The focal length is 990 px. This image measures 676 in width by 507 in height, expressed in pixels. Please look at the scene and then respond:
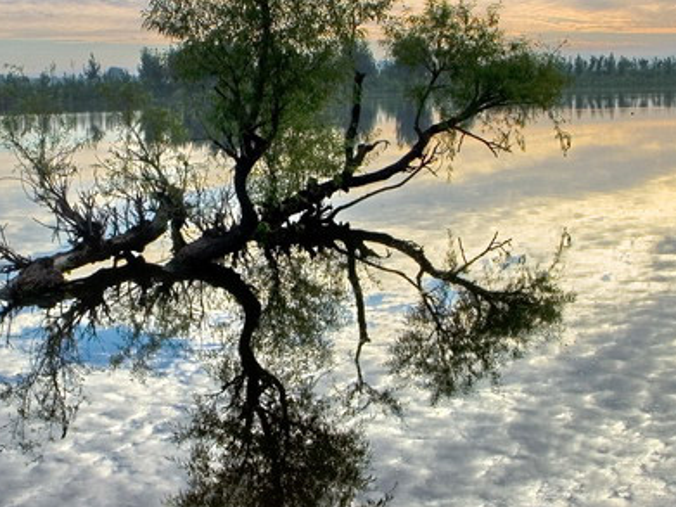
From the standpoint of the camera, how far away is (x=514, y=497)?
34.3 feet

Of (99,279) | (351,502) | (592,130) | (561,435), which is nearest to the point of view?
(351,502)

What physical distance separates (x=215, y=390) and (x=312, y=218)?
15.1 metres

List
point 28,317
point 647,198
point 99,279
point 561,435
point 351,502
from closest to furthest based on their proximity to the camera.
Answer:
point 351,502
point 561,435
point 28,317
point 99,279
point 647,198

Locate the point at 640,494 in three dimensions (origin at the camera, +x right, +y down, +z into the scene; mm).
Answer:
(3014, 2414, 10544)

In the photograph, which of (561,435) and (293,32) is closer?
(561,435)

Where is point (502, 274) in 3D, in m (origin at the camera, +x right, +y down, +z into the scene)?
(3.54, 0.44, 22.34)

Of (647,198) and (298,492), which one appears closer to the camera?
(298,492)

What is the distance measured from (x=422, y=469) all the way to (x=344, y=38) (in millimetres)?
18019

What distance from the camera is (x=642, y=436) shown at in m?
12.2

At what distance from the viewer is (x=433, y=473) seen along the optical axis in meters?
11.2

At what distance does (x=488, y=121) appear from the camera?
35.4 m

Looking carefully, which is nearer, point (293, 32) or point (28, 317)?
point (28, 317)

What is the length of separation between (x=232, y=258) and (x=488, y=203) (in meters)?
12.5

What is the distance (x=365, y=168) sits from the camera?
5086 centimetres

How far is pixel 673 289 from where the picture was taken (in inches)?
800

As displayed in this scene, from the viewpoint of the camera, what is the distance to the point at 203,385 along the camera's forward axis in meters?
14.7

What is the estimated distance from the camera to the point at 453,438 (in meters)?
12.2

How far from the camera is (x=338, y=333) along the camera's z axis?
1768 cm

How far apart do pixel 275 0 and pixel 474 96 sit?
8.42 metres

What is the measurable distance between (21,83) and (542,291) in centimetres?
1484

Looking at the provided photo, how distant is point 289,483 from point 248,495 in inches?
20.7

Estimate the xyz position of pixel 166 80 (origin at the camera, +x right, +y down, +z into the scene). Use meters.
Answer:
(-4.97, -5.04, 28.44)
